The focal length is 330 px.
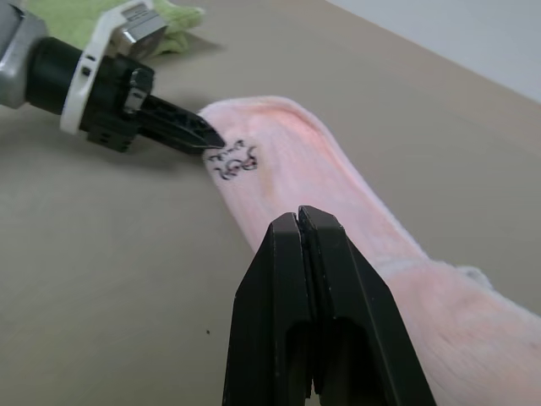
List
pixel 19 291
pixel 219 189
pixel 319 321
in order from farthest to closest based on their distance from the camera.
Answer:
pixel 219 189
pixel 19 291
pixel 319 321

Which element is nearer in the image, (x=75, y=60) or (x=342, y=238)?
(x=342, y=238)

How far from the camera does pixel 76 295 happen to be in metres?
0.19

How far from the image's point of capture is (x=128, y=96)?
8.59 inches

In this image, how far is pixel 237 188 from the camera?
0.832 ft

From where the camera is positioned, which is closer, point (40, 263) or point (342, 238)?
point (342, 238)

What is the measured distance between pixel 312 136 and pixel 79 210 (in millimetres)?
197

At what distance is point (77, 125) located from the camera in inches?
8.78

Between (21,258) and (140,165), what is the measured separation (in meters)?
0.10

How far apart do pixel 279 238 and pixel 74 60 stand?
8.56 inches

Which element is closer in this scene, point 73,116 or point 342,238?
point 342,238

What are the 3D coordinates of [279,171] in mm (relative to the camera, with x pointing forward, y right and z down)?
(271, 10, -25)

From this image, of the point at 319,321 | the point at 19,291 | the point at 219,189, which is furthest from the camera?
the point at 219,189

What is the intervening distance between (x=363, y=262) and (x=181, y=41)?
1.347 feet

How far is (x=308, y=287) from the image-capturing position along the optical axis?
0.217ft

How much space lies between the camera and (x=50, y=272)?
19.4 centimetres

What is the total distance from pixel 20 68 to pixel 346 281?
0.784ft

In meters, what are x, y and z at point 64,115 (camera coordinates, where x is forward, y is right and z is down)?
(0.216, -0.132, -0.057)

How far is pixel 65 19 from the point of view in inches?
13.58

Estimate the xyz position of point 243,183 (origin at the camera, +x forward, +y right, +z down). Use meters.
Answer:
(0.256, -0.017, -0.014)

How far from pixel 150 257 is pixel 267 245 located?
0.15m

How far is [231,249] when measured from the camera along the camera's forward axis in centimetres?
22.3

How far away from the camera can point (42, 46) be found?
0.698 feet
